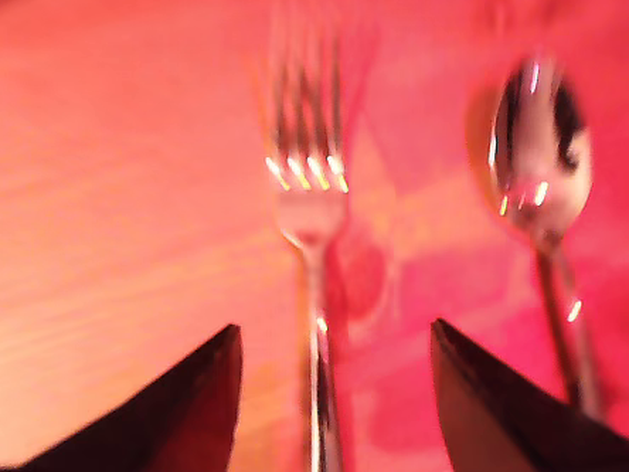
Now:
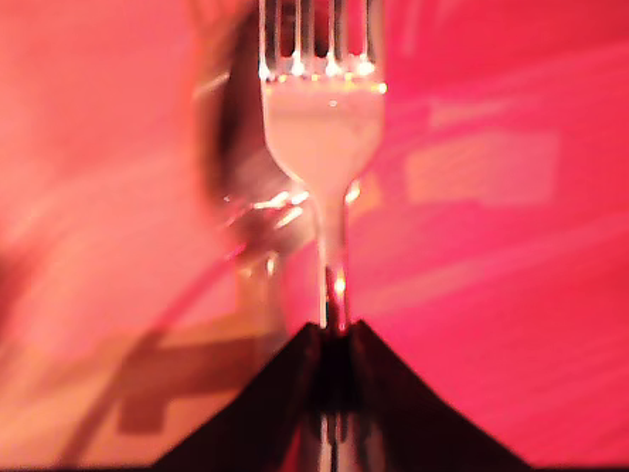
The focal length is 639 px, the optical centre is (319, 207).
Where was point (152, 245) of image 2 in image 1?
[458, 241]
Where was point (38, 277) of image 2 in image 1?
[392, 265]
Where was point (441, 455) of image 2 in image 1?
on the gripper
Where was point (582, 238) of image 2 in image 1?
out of view
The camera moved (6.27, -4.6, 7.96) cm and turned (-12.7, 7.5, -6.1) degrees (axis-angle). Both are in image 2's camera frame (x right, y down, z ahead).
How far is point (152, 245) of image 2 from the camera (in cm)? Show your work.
Same point in image 1: (458, 241)
Lens distortion: small
Without the rotation = (458, 241) rotated by (12.7, -7.5, 6.1) degrees = (376, 109)
Disparity in x = 376 - 152 = 224 px
Pixels from centre = 376 - 319 = 57 px
Depth = (focal length * move right - pixels from centre * move ahead) / disparity = (639 * 6.27 - 57 * 7.96) / 224 = (4006.53 - 453.72) / 224 = 3552.81 / 224 = 15.9 cm
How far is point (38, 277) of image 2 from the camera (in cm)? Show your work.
Same point in image 1: (392, 265)
Lens distortion: small
Without the rotation = (392, 265) rotated by (12.7, -7.5, 6.1) degrees = (309, 126)
Disparity in x = 309 - 38 = 271 px
Pixels from centre = 309 - 319 = -10 px
Depth = (focal length * move right - pixels from centre * move ahead) / disparity = (639 * 6.27 - (-10) * 7.96) / 271 = (4006.53 - (-79.6)) / 271 = 4086.13 / 271 = 15.1 cm
